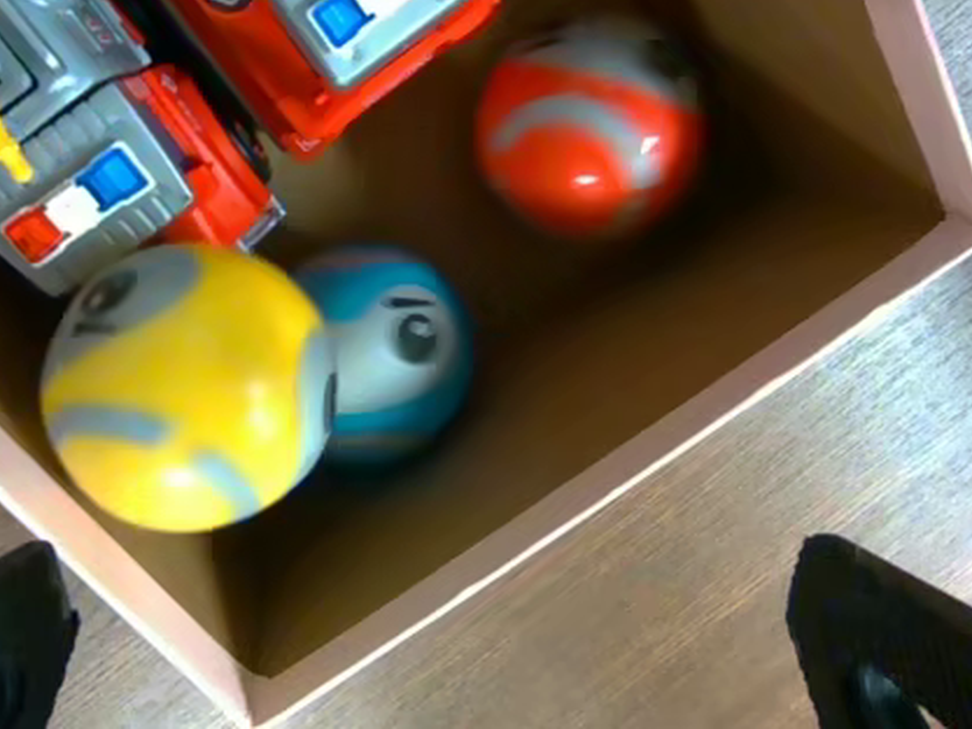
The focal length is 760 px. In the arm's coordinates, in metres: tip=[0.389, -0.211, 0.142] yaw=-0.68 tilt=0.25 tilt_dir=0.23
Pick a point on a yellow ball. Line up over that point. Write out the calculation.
Yellow ball: pixel (189, 355)
Where the gripper would land: (373, 343)
Error right in the image ≈ -0.036 m
Error up in the image ≈ 0.013 m
Image right, in the arm's axes = (cos(yaw), sin(yaw)) = (cos(-0.68), sin(-0.68)) = (0.778, -0.629)
Image up, in the arm's axes = (-sin(yaw), cos(yaw)) = (0.629, 0.778)
Move = error right × image right + error up × image up = -0.036 × (0.778, -0.629) + 0.013 × (0.629, 0.778) = (-0.020, 0.033) m
Goal = tip + move = (0.389, -0.211) + (-0.020, 0.033) = (0.369, -0.178) m
Length of the move = √((-0.020)² + 0.033²) = 0.039 m
Lined up already (within 0.02 m)? 0.039 ≥ 0.02, so no
